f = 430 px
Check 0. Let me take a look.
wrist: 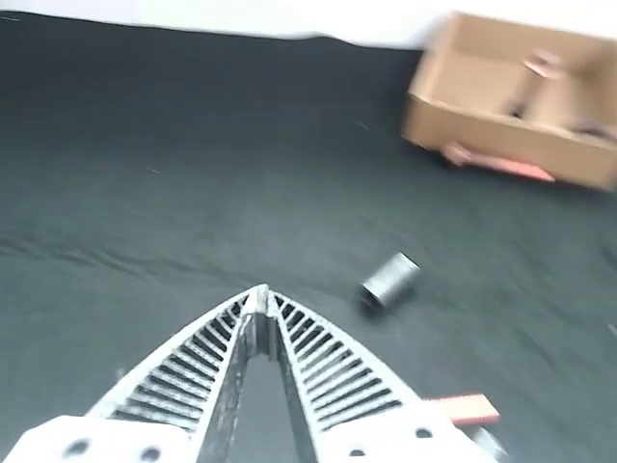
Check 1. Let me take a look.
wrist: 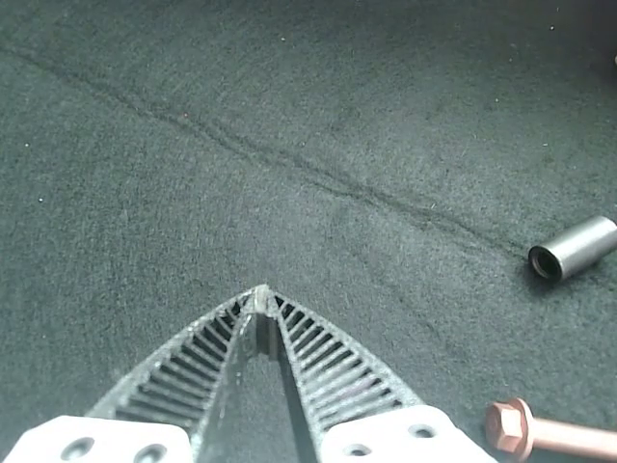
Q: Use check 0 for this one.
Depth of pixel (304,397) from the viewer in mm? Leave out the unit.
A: 89
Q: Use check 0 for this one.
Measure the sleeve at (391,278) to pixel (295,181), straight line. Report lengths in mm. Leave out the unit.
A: 153
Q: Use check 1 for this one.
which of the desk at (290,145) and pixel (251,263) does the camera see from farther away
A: desk at (290,145)
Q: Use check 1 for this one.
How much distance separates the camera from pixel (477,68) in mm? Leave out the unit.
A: 304
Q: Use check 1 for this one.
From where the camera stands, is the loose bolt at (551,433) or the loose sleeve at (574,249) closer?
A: loose bolt
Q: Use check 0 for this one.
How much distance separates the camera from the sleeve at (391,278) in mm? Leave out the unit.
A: 334
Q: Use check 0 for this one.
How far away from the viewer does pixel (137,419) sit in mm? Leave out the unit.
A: 82
